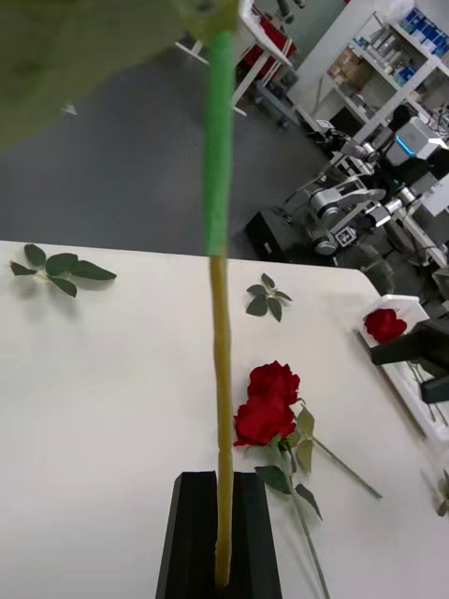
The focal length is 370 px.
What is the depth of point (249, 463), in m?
0.491
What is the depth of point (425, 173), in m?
2.098
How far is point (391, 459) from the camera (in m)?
0.708
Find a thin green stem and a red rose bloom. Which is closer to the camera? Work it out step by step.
Thin green stem: at (336, 459), depth ~ 60.5 cm
Red rose bloom: at (381, 325), depth ~ 88.9 cm
Comparison: 60.5 < 88.9
Answer: thin green stem
